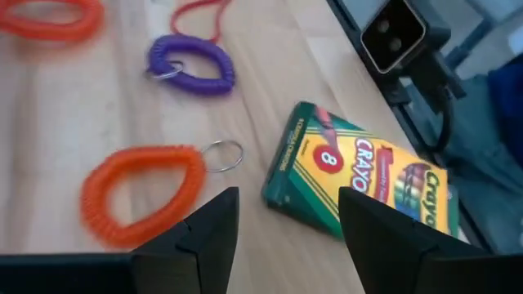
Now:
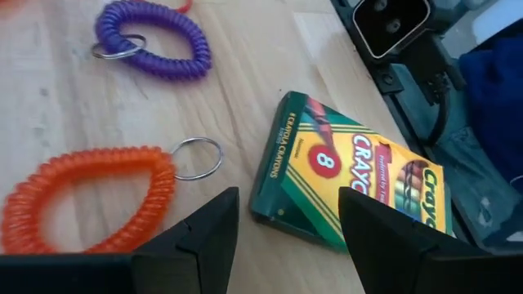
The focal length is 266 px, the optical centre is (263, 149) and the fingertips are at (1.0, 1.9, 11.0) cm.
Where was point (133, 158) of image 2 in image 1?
[172, 154]
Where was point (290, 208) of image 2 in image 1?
[295, 196]
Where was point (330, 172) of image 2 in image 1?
[333, 169]
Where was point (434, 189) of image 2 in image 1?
[436, 189]
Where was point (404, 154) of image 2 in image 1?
[405, 157]
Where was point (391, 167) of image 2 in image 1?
[392, 167]
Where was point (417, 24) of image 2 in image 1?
[415, 41]
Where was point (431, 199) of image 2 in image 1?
[433, 198]
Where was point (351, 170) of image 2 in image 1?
[353, 168]
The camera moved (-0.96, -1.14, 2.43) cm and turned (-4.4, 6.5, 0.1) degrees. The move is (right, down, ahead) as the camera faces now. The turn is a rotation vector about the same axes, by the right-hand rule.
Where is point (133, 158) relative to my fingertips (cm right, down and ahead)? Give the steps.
In image 1: (172, 154)
Lens distortion: small
Corrected for the turn = (172, 154) rotated by (4.4, -6.5, -0.1) degrees = (137, 133)
Parallax in y = 133 - 158 = -25 px
Pixels from centre = 133 - 149 = -16 px
Depth = (focal length × move down - pixels from centre × move ahead) / parallax = (266 × (-1.14) - (-16) × 2.43) / (-25) = (-303.24 - (-38.88)) / (-25) = -264.36 / (-25) = 10.6 cm
Right of the camera = (x - centre x) × depth / focal length = (133 - 263) × 10.6 / 266 = -5.2 cm
Down from the camera = (y - centre y) × depth / focal length = (158 - 149) × 10.6 / 266 = 0.4 cm
Offset = (right, down, depth) - fingertips = (-5.2, 0.4, 10.6) - (1.0, 1.9, 11.0) = (-6.2, -1.5, -0.4) cm
Between the fingers? no
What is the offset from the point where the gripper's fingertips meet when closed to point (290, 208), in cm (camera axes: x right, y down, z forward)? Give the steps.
In image 1: (295, 196)
Lens distortion: small
Corrected for the turn = (295, 196) rotated by (4.4, -6.5, -0.1) degrees = (265, 175)
Parallax in y = 175 - 208 = -33 px
Pixels from centre = 175 - 149 = 26 px
Depth = (focal length × move down - pixels from centre × move ahead) / parallax = (266 × (-1.14) - 26 × 2.43) / (-33) = (-303.24 - 63.18) / (-33) = -366.42 / (-33) = 11.1 cm
Right of the camera = (x - centre x) × depth / focal length = (290 - 263) × 11.1 / 266 = 1.1 cm
Down from the camera = (y - centre y) × depth / focal length = (208 - 149) × 11.1 / 266 = 2.5 cm
Offset = (right, down, depth) - fingertips = (1.1, 2.5, 11.1) - (1.0, 1.9, 11.0) = (0.1, 0.6, 0.1) cm
Between the fingers? yes
